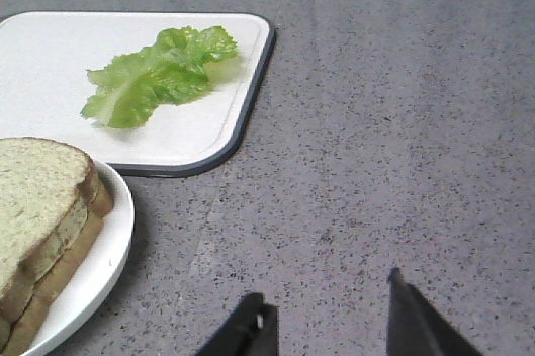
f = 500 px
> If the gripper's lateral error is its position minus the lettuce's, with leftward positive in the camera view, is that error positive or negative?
negative
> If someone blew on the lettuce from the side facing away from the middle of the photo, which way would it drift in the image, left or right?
right
